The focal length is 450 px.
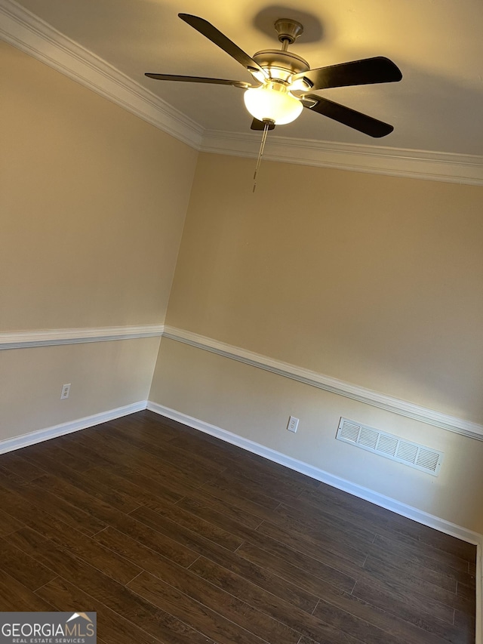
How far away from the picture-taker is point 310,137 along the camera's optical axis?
323 centimetres

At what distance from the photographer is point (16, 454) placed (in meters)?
2.84

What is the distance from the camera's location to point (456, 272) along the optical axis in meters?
3.01

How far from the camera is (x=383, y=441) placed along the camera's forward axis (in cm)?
323

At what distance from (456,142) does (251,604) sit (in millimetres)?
2742

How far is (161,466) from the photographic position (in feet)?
10.3

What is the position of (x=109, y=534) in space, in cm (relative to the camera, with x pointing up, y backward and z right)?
(-109, -232, -67)

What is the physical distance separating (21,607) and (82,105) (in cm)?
259

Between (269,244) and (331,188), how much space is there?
2.07 ft

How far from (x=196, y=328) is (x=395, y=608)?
2.43 meters

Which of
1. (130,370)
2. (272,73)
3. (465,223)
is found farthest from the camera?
(130,370)

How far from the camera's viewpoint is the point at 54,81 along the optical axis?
2.51m

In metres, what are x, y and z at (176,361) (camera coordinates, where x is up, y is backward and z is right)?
(-0.35, -3.98, -0.57)

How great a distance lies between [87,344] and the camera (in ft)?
10.6

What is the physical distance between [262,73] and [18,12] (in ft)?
4.53

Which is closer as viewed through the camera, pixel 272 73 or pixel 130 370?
pixel 272 73

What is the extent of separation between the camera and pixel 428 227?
3080 mm

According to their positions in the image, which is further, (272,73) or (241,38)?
(241,38)

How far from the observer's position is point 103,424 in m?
3.54

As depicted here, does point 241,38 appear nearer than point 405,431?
Yes

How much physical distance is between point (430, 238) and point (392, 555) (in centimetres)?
203

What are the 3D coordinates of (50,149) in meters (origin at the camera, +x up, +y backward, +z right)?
(0.98, -2.59, -1.09)

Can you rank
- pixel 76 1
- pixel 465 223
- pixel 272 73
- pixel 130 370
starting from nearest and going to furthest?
pixel 272 73 → pixel 76 1 → pixel 465 223 → pixel 130 370
